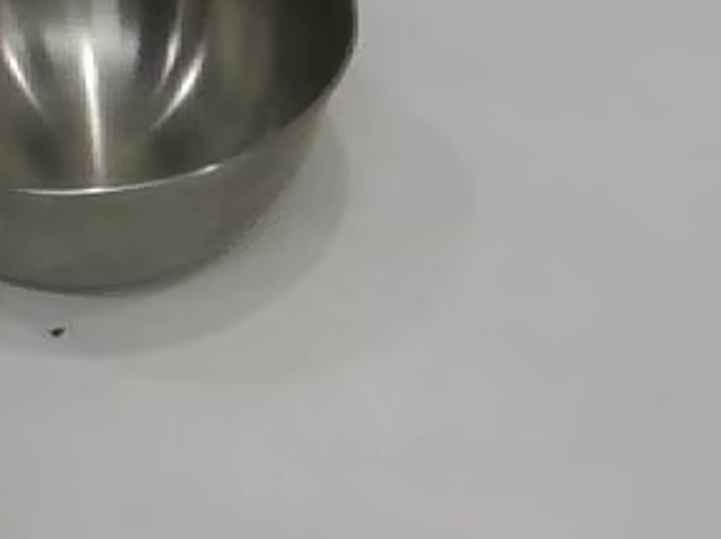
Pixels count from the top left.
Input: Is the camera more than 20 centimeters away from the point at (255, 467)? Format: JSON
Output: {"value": true}
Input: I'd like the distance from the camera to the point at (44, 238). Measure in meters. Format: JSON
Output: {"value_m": 0.444}
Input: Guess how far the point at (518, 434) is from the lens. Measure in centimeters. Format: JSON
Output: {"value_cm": 46.5}
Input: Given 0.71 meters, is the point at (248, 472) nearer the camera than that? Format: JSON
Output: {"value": true}
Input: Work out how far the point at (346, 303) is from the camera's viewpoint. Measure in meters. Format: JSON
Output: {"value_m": 0.508}
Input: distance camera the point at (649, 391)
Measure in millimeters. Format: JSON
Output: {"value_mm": 485}
